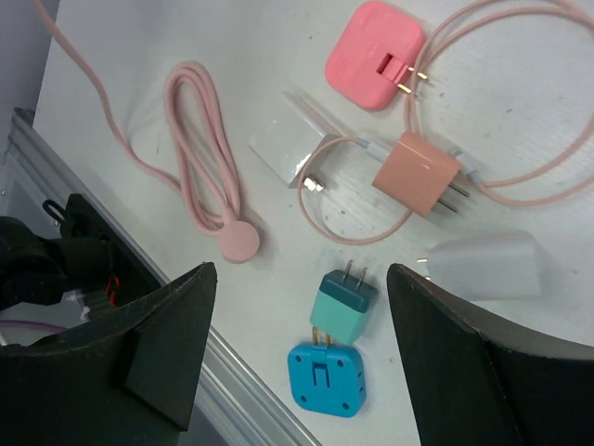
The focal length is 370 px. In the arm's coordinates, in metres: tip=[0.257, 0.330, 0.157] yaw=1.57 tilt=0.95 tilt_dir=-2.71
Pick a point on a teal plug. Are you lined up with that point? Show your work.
Teal plug: pixel (341, 311)
Going straight down, the gripper lands at: (400, 244)
Error right in the image: about -0.037 m
Error up in the image: about -0.050 m
Image right, in the arm's axes = (cos(yaw), sin(yaw)) = (cos(1.57), sin(1.57)) = (0.001, 1.000)
Image up, in the arm's axes = (-sin(yaw), cos(yaw)) = (-1.000, 0.001)
Move = error right * image right + error up * image up = -0.037 * (0.001, 1.000) + (-0.050) * (-1.000, 0.001) = (0.050, -0.037) m
Goal = tip + move = (0.257, 0.330) + (0.050, -0.037) = (0.307, 0.293) m
Length of the move = sqrt(0.050^2 + (-0.037)^2) = 0.062 m
Lined up (within 0.02 m)? 0.062 >= 0.02, so no
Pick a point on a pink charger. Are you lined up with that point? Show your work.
Pink charger: pixel (369, 62)
Going straight down, the gripper lands at: (400, 244)
Error right in the image: about -0.016 m
Error up in the image: about 0.129 m
Image right, in the arm's axes = (cos(yaw), sin(yaw)) = (cos(1.57), sin(1.57)) = (0.001, 1.000)
Image up, in the arm's axes = (-sin(yaw), cos(yaw)) = (-1.000, 0.001)
Move = error right * image right + error up * image up = -0.016 * (0.001, 1.000) + 0.129 * (-1.000, 0.001) = (-0.129, -0.016) m
Goal = tip + move = (0.257, 0.330) + (-0.129, -0.016) = (0.128, 0.314) m
Length of the move = sqrt((-0.129)^2 + (-0.016)^2) = 0.130 m
Lined up (within 0.02 m)? 0.130 >= 0.02, so no
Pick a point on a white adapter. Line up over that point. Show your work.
White adapter: pixel (496, 267)
Going straight down, the gripper lands at: (400, 244)
Error right in the image: about 0.067 m
Error up in the image: about -0.006 m
Image right, in the arm's axes = (cos(yaw), sin(yaw)) = (cos(1.57), sin(1.57)) = (0.001, 1.000)
Image up, in the arm's axes = (-sin(yaw), cos(yaw)) = (-1.000, 0.001)
Move = error right * image right + error up * image up = 0.067 * (0.001, 1.000) + (-0.006) * (-1.000, 0.001) = (0.006, 0.067) m
Goal = tip + move = (0.257, 0.330) + (0.006, 0.067) = (0.263, 0.397) m
Length of the move = sqrt(0.006^2 + 0.067^2) = 0.067 m
Already lined up (within 0.02 m)? 0.067 >= 0.02, so no
